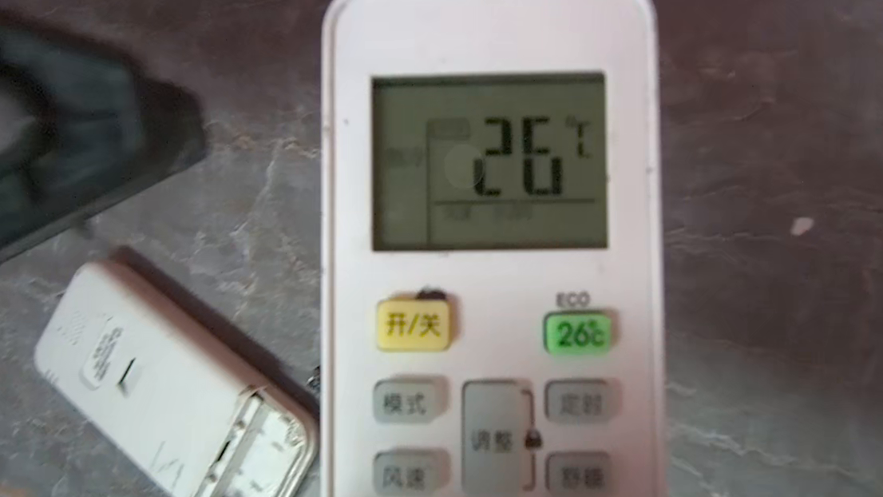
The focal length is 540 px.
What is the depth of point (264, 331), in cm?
22.9
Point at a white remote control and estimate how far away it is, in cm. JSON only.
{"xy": [492, 316], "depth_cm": 8.4}
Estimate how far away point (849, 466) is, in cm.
17.5
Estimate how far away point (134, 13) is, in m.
0.264
